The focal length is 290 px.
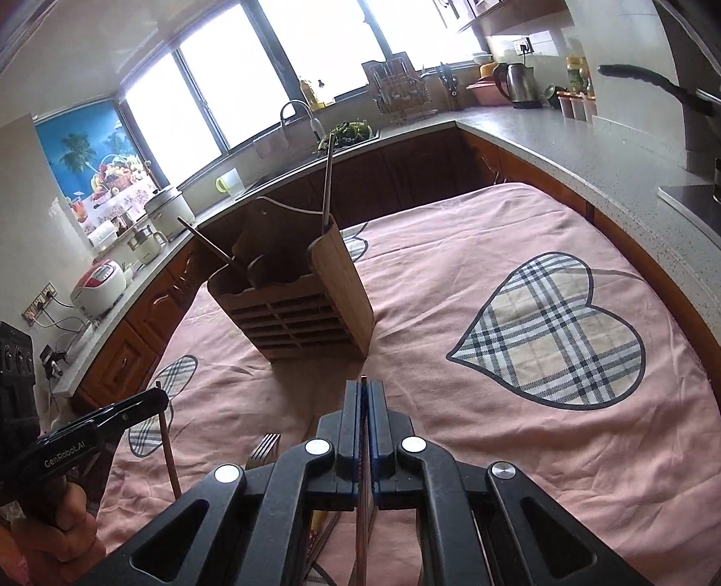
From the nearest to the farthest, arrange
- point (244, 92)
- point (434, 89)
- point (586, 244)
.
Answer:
point (586, 244) → point (434, 89) → point (244, 92)

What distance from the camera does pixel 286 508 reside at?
4.9 cm

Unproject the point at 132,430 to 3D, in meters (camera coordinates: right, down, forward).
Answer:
(-0.396, 0.228, 0.348)

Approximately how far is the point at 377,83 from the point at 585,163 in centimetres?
129.7

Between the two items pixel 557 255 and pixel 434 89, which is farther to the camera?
pixel 434 89

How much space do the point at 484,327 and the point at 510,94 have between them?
130.8cm

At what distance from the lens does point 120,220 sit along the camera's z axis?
55.42 inches

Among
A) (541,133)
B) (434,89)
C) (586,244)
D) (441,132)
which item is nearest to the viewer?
(586,244)

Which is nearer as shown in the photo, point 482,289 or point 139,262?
point 482,289

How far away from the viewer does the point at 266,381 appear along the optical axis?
34.0 cm

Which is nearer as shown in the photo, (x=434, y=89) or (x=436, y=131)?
(x=436, y=131)

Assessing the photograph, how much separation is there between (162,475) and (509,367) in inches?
16.91

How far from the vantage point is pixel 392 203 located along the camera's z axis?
4.374ft

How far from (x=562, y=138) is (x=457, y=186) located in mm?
726

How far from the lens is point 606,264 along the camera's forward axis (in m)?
0.254

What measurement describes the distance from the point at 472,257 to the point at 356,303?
17.5 centimetres

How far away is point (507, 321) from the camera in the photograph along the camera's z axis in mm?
271

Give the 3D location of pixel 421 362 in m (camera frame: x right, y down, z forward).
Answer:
(0.061, 0.068, 0.280)

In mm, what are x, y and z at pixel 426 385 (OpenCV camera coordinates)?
(61, 85, 256)

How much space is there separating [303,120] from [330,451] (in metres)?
1.877

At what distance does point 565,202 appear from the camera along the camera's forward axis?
429 millimetres

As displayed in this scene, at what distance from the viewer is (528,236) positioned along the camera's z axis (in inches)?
13.94

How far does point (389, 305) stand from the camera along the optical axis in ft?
1.187
